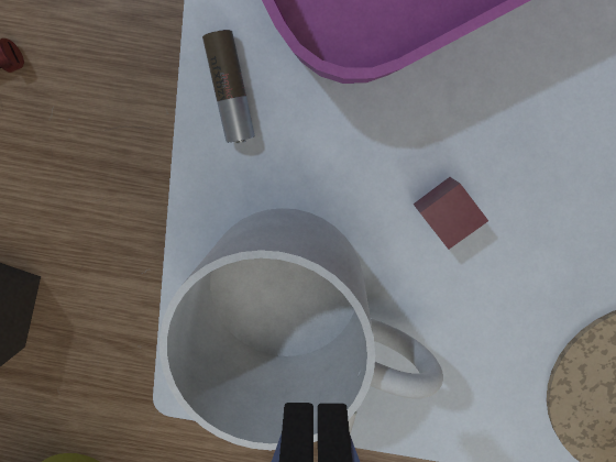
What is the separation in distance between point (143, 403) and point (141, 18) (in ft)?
0.681

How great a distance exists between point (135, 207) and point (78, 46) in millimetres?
83

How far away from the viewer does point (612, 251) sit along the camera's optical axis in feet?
0.869

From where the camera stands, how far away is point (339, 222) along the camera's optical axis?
0.268m

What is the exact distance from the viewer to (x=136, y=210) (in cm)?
27.2

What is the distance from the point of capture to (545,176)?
10.15 inches

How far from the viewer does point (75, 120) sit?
26.2 cm

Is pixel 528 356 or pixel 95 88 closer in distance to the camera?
pixel 95 88

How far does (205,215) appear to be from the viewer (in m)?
0.270

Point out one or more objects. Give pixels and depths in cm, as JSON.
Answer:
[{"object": "battery", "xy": [228, 86], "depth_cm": 24.1}, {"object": "cube", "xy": [450, 212], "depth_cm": 24.2}, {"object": "mug", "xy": [279, 331], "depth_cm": 27.9}]

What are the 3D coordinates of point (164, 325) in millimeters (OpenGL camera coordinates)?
(-55, -36, -200)

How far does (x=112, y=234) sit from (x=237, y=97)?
101 millimetres

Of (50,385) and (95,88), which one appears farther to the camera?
(50,385)

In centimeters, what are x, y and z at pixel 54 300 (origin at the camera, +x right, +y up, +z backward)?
(-14.0, -3.9, -28.6)

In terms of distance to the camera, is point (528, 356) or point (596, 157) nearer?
point (596, 157)

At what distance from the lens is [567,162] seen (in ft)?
0.839

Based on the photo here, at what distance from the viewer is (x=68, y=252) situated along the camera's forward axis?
0.916 ft

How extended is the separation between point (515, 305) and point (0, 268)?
0.272m
